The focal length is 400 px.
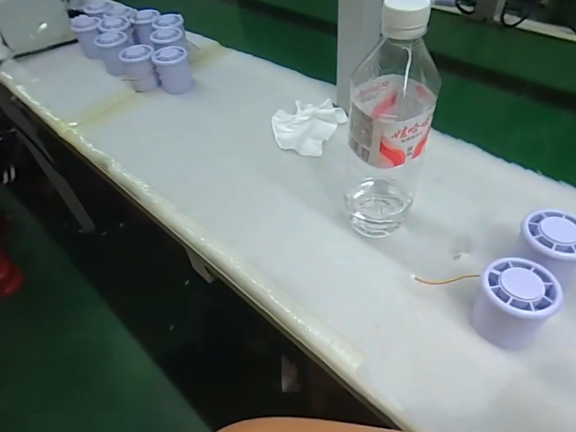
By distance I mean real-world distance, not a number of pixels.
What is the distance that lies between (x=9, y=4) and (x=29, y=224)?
34.12 inches

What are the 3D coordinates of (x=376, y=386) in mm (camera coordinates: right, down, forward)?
(71, 137, 320)

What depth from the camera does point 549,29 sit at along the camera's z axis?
730mm

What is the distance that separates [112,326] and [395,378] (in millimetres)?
1519

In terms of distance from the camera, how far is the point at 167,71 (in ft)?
2.117

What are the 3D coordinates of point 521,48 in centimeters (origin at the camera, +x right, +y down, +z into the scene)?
(41.8, -30.1, 71.3)

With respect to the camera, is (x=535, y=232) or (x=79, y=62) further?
(x=79, y=62)

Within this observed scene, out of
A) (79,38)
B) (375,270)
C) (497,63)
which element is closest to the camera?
(375,270)

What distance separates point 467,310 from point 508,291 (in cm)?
5.6

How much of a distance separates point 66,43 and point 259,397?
0.943 metres

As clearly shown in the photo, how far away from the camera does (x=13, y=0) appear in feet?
2.545

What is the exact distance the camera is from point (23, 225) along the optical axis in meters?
1.395

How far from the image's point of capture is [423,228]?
0.425 m

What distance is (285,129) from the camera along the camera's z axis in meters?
0.562

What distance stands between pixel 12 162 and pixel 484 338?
1.416m

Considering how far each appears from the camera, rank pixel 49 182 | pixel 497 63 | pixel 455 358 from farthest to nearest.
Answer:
1. pixel 49 182
2. pixel 497 63
3. pixel 455 358

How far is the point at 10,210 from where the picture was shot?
1.354 meters

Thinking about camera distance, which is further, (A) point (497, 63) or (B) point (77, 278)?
(B) point (77, 278)

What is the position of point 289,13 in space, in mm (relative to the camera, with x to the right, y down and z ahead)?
(3, -466, 919)

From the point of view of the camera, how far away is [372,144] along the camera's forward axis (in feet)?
1.078

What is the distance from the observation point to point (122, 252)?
1478mm

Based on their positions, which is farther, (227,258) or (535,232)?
(227,258)

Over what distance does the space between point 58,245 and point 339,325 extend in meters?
1.465
